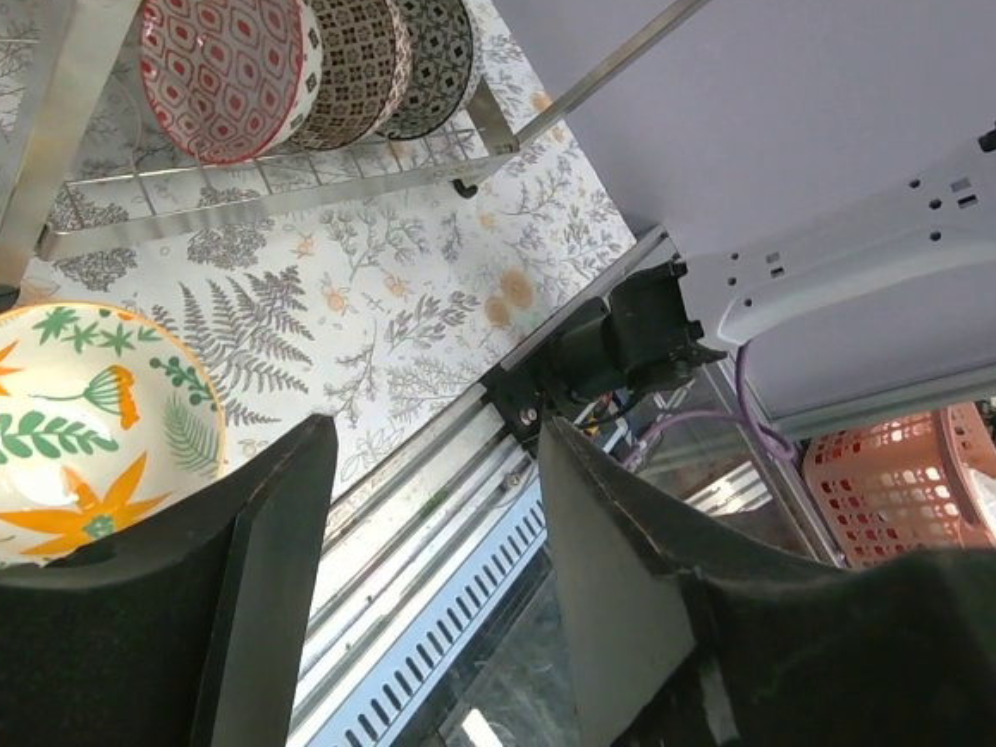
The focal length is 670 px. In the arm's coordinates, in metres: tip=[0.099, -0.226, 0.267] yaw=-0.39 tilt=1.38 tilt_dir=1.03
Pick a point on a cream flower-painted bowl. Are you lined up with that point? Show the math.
Cream flower-painted bowl: pixel (50, 439)
Where the gripper would land if lowered straight down: (116, 557)
Offset right in the picture: about -0.045 m
Offset up in the picture: about 0.046 m
Picture right, in the arm's axes = (cos(yaw), sin(yaw)) = (cos(-0.39), sin(-0.39)) = (0.925, -0.380)
Picture up, in the arm's axes = (-sin(yaw), cos(yaw)) = (0.380, 0.925)
Move = offset right * picture right + offset up * picture up = -0.045 * (0.925, -0.380) + 0.046 * (0.380, 0.925) = (-0.024, 0.060) m
New position = tip + move = (0.099, -0.226) + (-0.024, 0.060) = (0.075, -0.166) m
Length of the move = sqrt((-0.024)^2 + 0.060^2) = 0.065 m
Lined up (within 0.02 m)? 0.065 >= 0.02, so no
